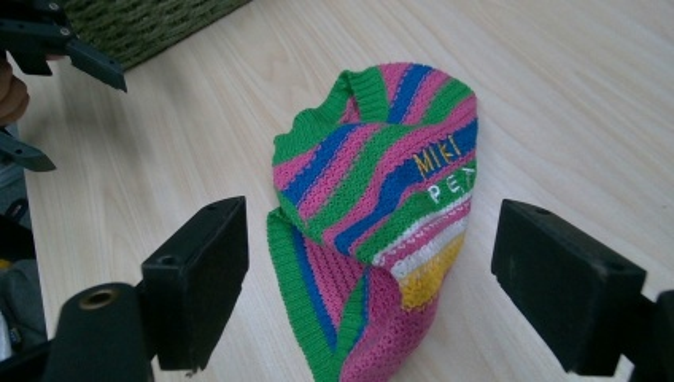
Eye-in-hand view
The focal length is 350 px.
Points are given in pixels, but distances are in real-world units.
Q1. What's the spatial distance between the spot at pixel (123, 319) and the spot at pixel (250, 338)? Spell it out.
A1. eighteen centimetres

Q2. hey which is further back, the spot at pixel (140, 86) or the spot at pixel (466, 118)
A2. the spot at pixel (140, 86)

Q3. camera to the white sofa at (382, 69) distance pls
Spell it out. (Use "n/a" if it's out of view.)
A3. n/a

